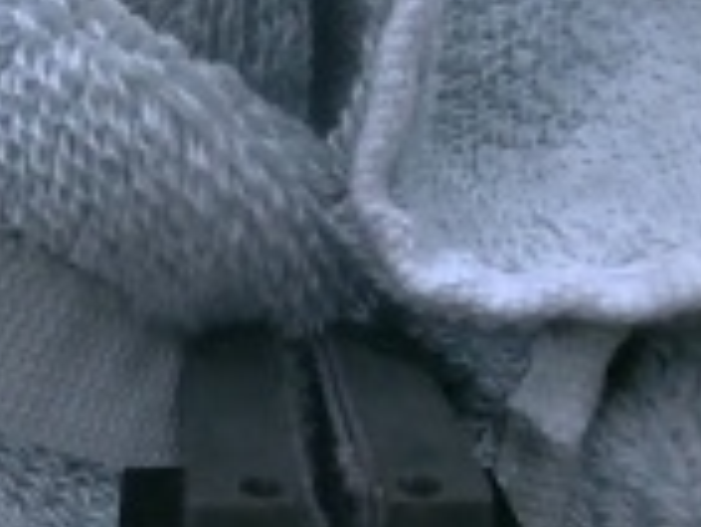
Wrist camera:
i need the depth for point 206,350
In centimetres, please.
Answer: Around 9.6 centimetres
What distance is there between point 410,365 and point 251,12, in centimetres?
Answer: Around 3.7 centimetres
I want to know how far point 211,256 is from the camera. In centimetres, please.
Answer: Around 9.5 centimetres
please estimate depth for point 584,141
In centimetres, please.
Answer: Around 10.7 centimetres
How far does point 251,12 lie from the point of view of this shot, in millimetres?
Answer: Around 105 millimetres
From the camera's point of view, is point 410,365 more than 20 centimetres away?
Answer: No
